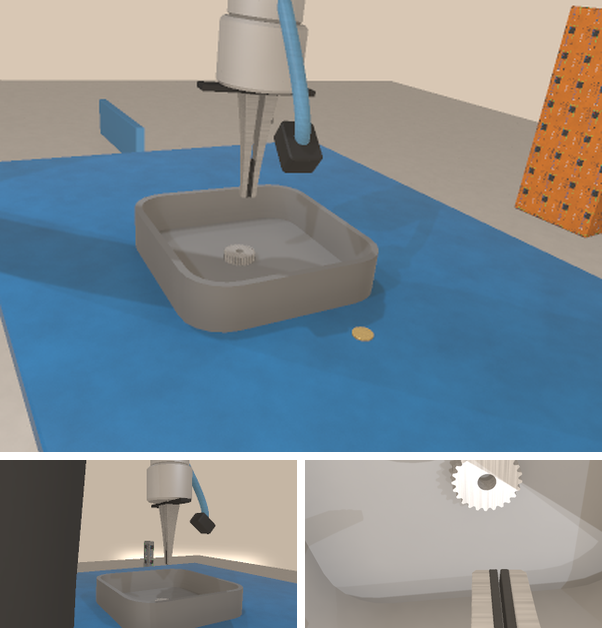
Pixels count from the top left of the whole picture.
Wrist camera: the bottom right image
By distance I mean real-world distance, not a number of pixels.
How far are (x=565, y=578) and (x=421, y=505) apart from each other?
0.111 m

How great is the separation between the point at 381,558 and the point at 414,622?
5.0 centimetres

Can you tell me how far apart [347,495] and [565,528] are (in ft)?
0.407

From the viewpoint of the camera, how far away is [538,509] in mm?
176

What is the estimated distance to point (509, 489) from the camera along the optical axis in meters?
0.156

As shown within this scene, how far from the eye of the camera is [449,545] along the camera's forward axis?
193mm

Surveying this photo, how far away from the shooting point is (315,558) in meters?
0.200

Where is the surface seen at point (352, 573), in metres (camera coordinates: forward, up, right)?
(0.210, -0.019, -0.065)

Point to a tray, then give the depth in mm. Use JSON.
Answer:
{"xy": [410, 550], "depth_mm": 196}

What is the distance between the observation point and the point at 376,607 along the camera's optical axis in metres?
0.227

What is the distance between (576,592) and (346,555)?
0.153m

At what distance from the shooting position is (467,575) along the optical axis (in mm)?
211

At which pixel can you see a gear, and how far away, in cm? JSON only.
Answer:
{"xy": [481, 465], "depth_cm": 14.7}

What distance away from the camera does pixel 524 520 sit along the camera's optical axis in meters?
0.181

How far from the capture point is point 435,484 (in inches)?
6.50

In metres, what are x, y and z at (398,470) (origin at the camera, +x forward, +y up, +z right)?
(0.160, 0.037, -0.028)
